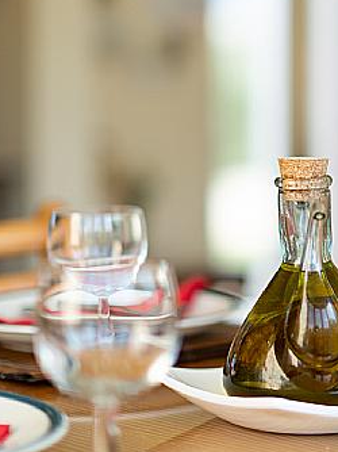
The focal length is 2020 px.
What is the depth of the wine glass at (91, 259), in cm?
151.0
